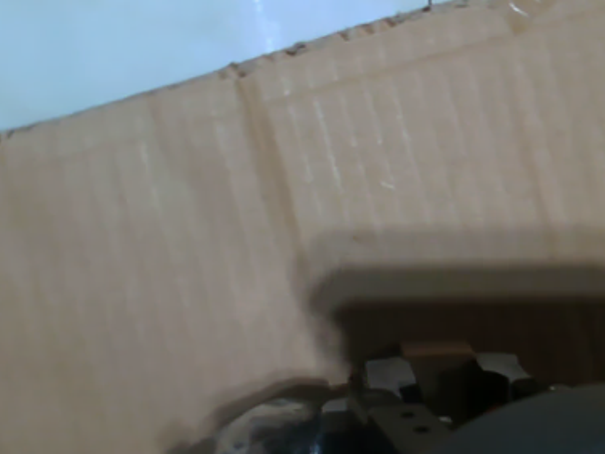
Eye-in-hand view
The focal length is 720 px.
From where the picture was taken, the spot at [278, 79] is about 22.3 cm away.
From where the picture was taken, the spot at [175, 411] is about 22.5 cm away.
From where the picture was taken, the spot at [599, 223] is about 22.1 cm away.
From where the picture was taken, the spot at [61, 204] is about 22.4 cm away.
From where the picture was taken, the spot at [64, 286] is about 22.4 cm away.
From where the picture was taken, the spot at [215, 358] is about 22.5 cm away.
